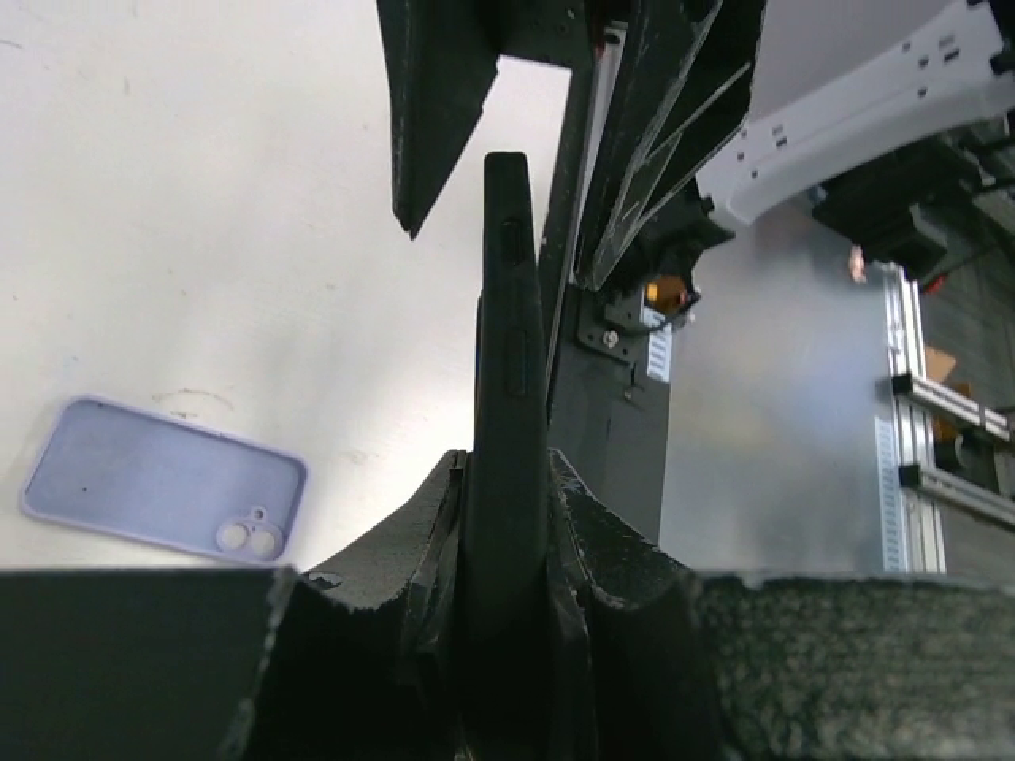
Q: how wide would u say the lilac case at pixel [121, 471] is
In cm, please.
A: 7.3cm
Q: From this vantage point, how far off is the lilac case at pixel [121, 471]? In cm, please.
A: It's roughly 37.1cm from the lens.
